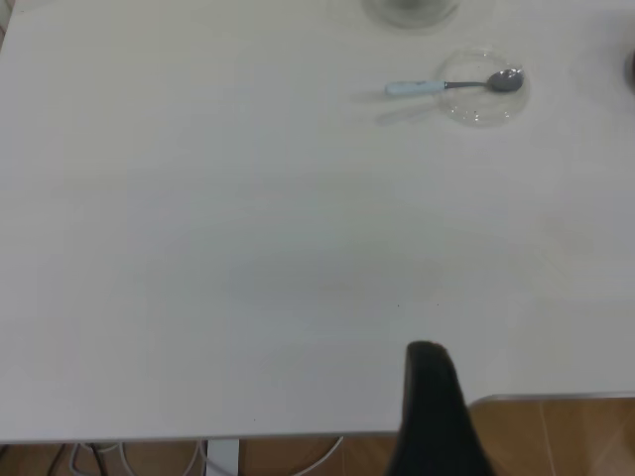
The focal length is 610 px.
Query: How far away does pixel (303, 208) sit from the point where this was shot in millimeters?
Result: 523 mm.
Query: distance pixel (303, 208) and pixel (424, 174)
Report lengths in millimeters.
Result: 112 mm.
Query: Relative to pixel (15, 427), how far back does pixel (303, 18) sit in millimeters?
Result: 176 mm.
